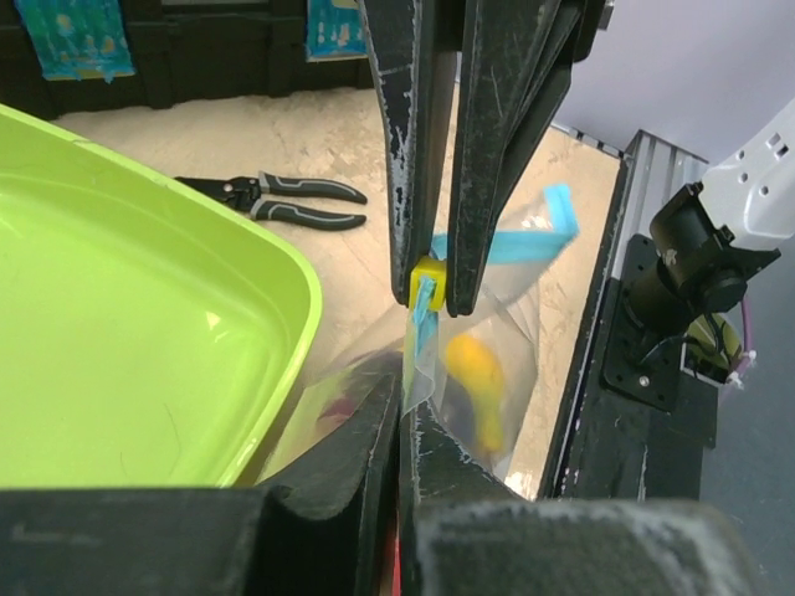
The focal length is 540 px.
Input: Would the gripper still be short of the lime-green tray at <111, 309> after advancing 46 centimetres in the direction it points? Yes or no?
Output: No.
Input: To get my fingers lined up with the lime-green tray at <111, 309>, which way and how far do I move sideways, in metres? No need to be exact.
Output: 0.24 metres left.
